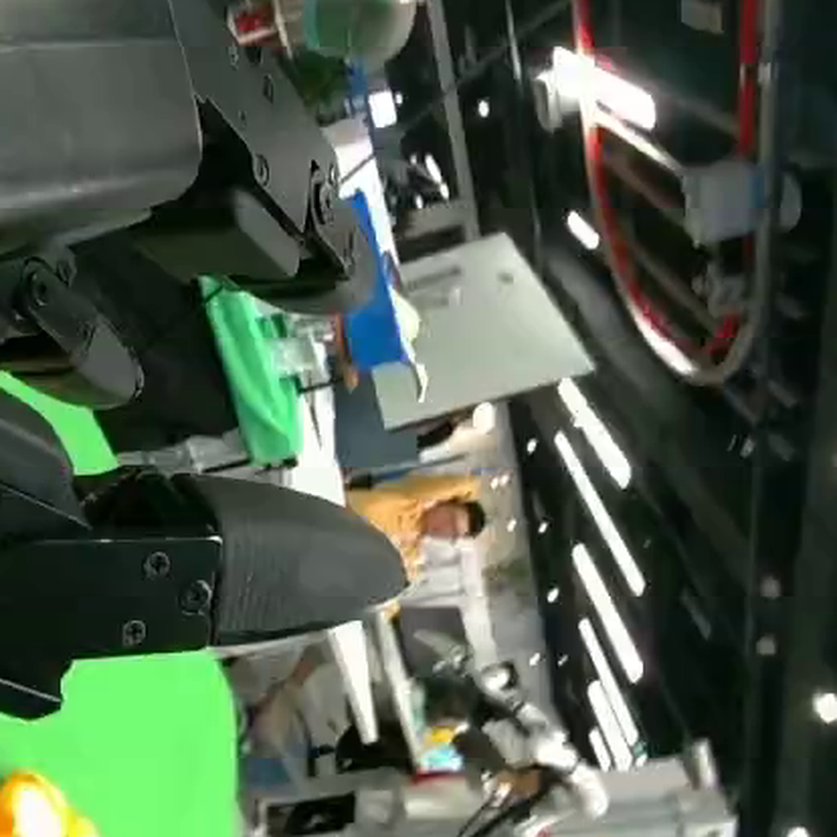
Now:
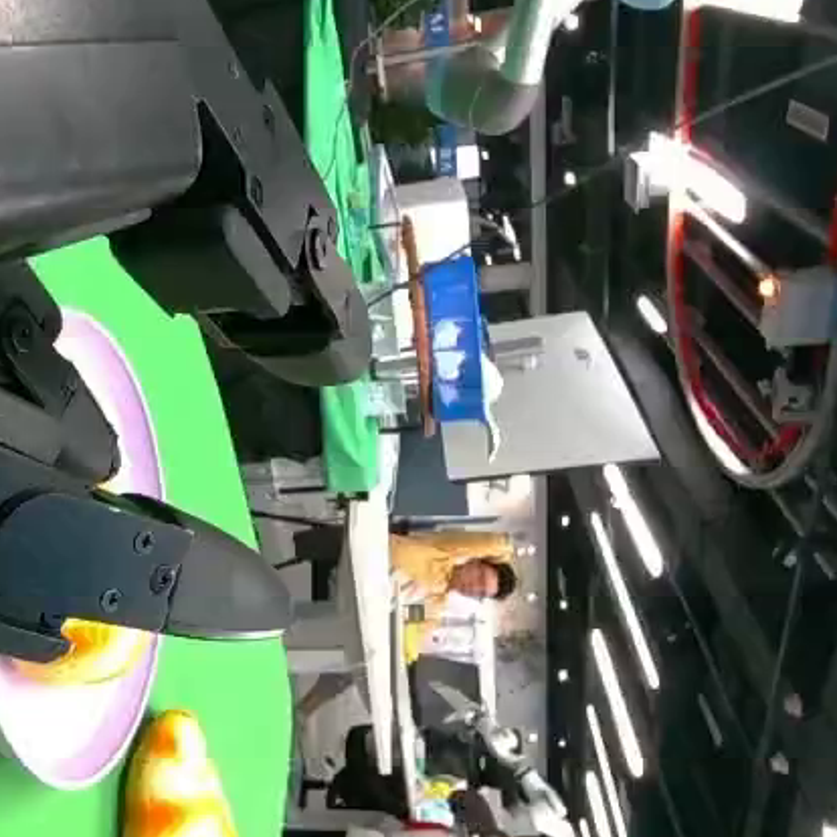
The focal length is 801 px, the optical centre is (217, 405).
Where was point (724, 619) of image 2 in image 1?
[695, 517]
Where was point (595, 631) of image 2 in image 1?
[577, 548]
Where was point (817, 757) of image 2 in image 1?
[800, 630]
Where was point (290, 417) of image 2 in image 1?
[197, 392]
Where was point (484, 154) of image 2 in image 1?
[397, 98]
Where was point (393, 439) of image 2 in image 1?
[326, 394]
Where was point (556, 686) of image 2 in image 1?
[548, 607]
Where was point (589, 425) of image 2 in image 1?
[523, 348]
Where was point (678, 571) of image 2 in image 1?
[644, 477]
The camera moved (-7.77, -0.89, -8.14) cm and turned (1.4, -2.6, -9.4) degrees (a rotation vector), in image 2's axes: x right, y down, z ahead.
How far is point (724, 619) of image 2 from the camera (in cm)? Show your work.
In image 1: (695, 517)
Lens distortion: too large to triangulate
Estimated depth ≈ 516.4 cm
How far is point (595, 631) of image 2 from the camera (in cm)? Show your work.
In image 1: (577, 548)
Lens distortion: small
Without the rotation = (577, 548) rotated by (-1.4, 2.6, 9.4) degrees = (593, 633)
Parallax in x = 593 - 595 = -2 px, too small to triangulate
Estimated depth ≈ 578.0 cm
